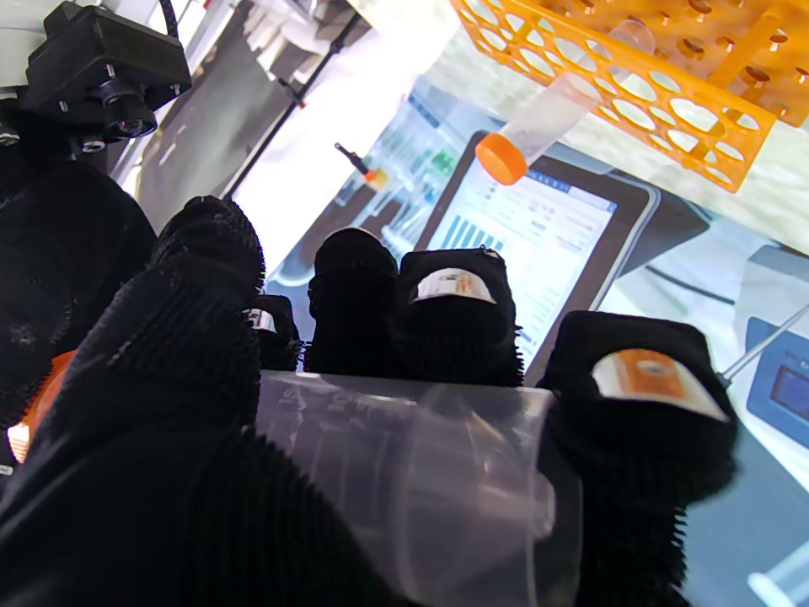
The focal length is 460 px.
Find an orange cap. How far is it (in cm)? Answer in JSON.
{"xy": [500, 157], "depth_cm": 27.9}
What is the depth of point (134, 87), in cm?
15.6
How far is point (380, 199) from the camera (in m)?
1.020
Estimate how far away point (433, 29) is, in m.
0.587
